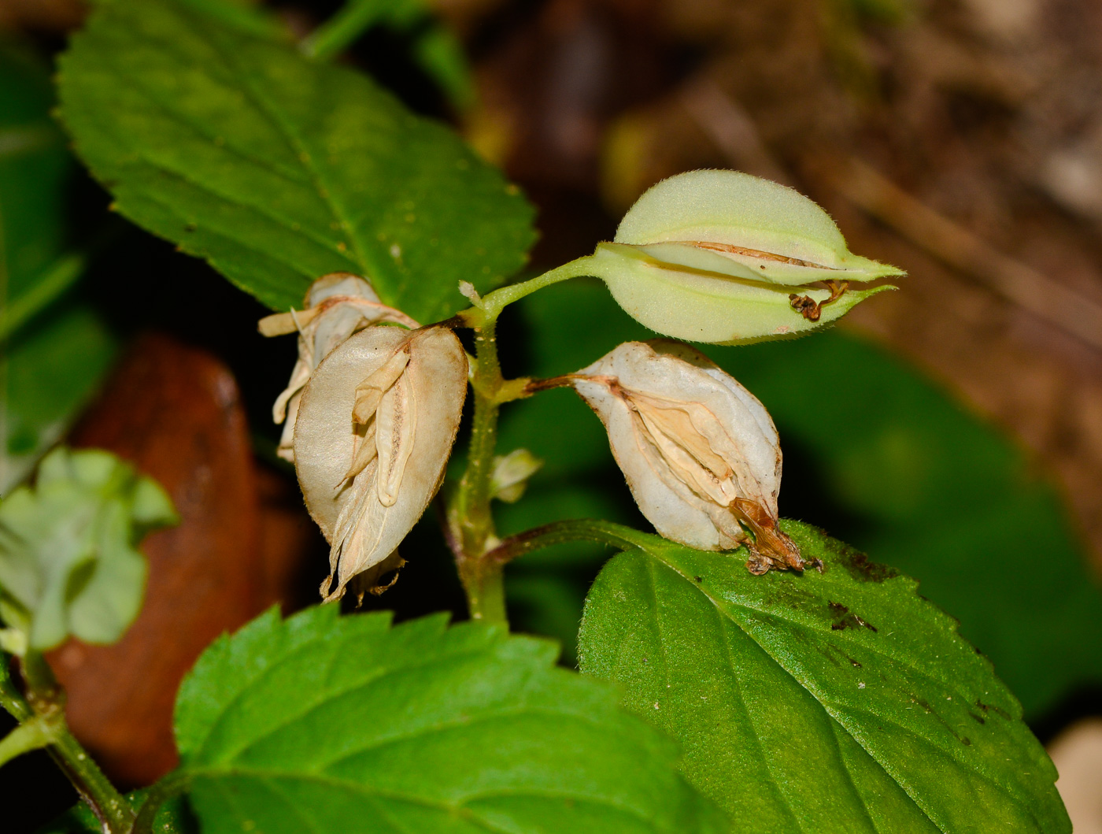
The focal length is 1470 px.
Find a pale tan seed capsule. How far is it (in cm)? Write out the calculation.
Pixel: (376, 443)
Endpoints: (334, 598), (407, 331)
Size in pixels = sqrt((407 - 334)^2 + (598 - 331)^2) = 277 px
Physical size: about 1.5 cm
Depth = focal length * physical size / size in pixels = 1470 * 1.5 / 277 = 8.0 cm
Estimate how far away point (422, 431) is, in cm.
7.9
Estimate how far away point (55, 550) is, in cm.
7.1
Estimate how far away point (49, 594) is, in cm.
7.1
